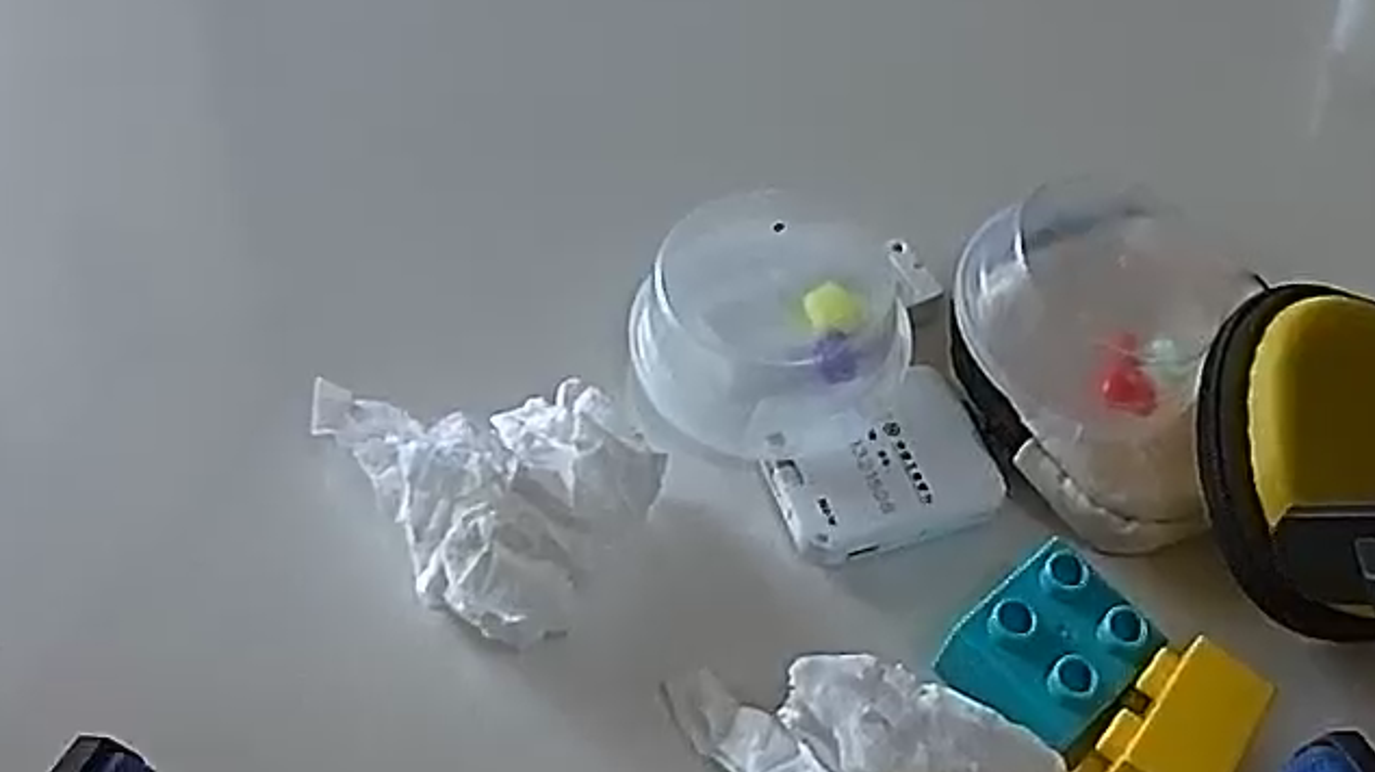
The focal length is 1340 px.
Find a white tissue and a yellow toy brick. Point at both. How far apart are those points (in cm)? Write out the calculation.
White tissue: pixel (517, 497), depth ≈ 23.4 cm
Yellow toy brick: pixel (1167, 753), depth ≈ 21.8 cm
Offset in the image plane ≈ 12.3 cm
Depth offset = 23.4 - 21.8 = 1.6 cm
Straight-line distance = sqrt(offset in the image plane^2 + depth offset^2) = sqrt(12.3^2 + 1.6^2) = 12.4 cm
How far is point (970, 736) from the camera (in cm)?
21.7
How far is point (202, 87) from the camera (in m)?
0.335
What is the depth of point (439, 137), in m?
0.332
